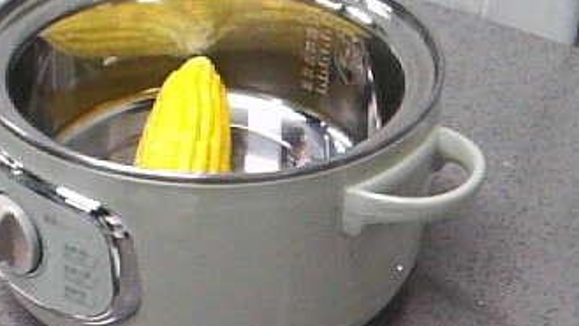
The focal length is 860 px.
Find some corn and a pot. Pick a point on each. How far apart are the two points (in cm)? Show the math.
Corn: pixel (183, 136), depth ~ 44.6 cm
Pot: pixel (254, 265), depth ~ 37.2 cm
Difference in the image plane ~ 6.8 cm
Depth difference = 44.6 - 37.2 = 7.4 cm
Distance = sqrt(difference in the image plane**2 + depth difference**2) = sqrt(6.8**2 + 7.4**2) = 10.0 cm
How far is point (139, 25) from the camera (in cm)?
52.2
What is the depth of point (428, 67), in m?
0.421
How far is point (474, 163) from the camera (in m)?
0.381
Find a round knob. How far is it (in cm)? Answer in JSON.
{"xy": [7, 237], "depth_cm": 39.2}
